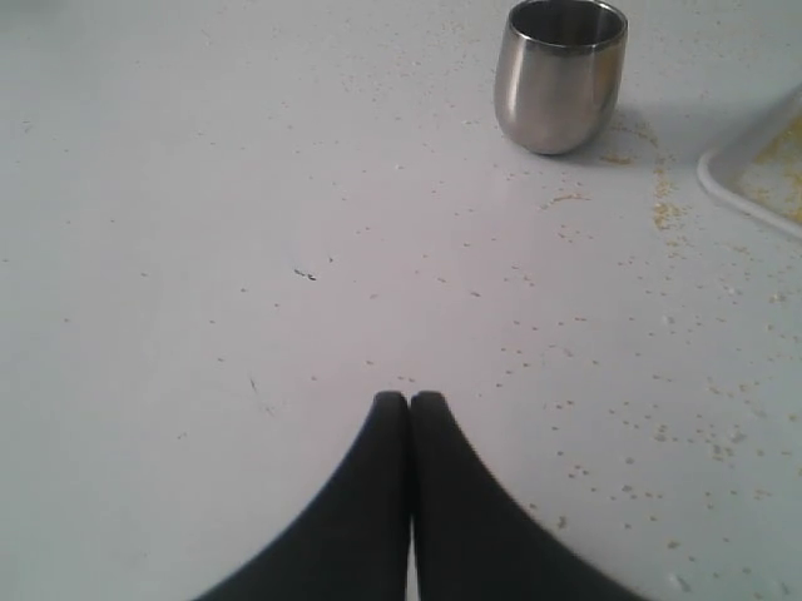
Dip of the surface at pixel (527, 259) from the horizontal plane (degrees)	0
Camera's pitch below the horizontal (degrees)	48
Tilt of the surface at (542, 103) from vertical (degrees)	1
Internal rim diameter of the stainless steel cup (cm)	6.0
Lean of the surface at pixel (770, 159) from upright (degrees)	89
